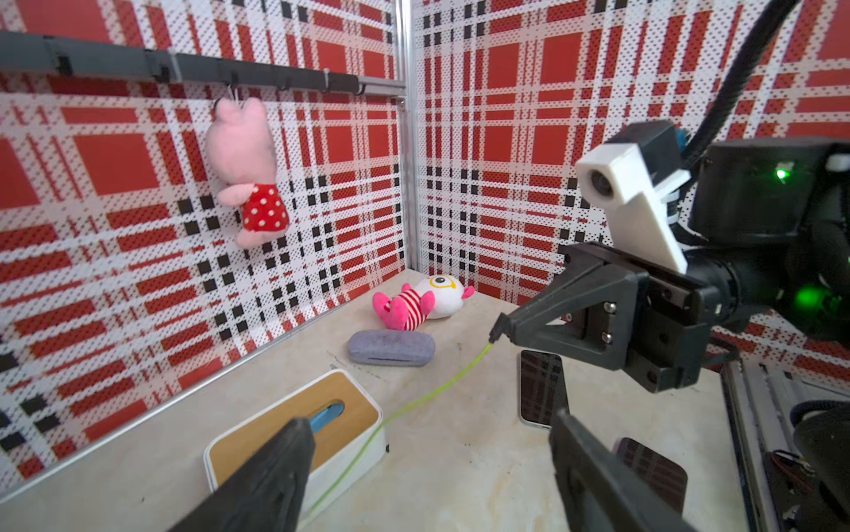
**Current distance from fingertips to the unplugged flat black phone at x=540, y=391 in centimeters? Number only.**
44

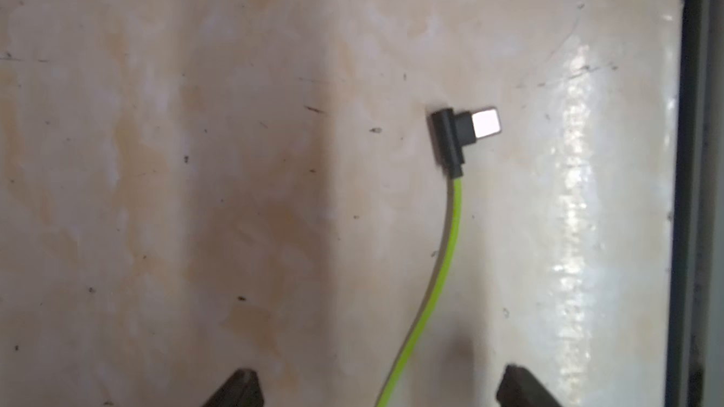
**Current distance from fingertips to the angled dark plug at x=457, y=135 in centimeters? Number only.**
7

